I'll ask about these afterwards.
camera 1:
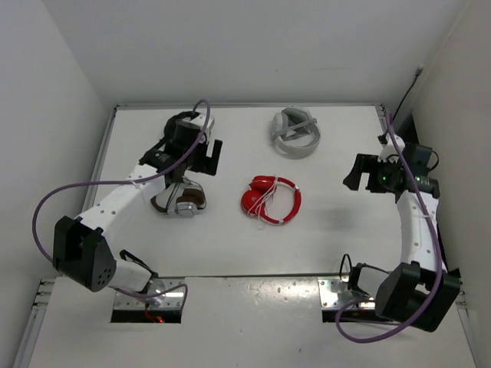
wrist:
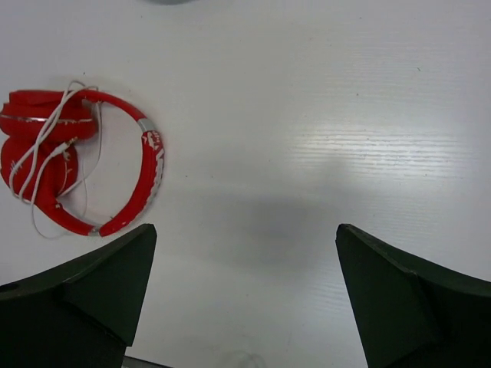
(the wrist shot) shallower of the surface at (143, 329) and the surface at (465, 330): The surface at (465, 330).
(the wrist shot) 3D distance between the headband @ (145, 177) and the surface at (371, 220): 24 cm.
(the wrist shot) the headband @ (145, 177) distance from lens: 33 cm.
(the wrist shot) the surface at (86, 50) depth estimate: 36 cm.
